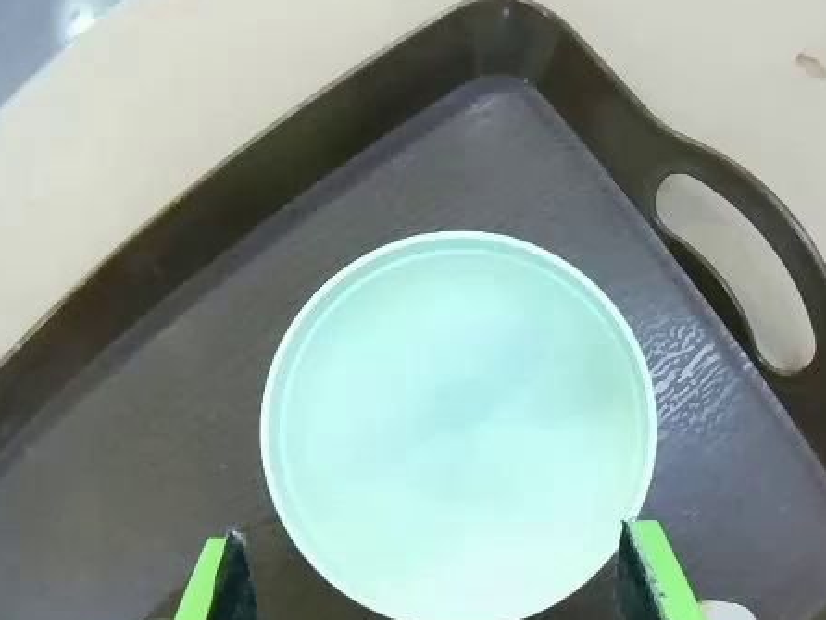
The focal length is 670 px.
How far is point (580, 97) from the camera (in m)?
0.24
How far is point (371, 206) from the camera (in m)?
0.25
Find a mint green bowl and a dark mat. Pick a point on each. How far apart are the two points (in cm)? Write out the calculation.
Mint green bowl: pixel (460, 428), depth ≈ 19.6 cm
Dark mat: pixel (126, 437), depth ≈ 25.0 cm
Gap across the image ≈ 14.1 cm
Depth gap = 25.0 - 19.6 = 5.4 cm
Distance = √(gap across the image² + depth gap²) = √(14.1² + 5.4²) = 15.1 cm
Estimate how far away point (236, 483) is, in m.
0.24
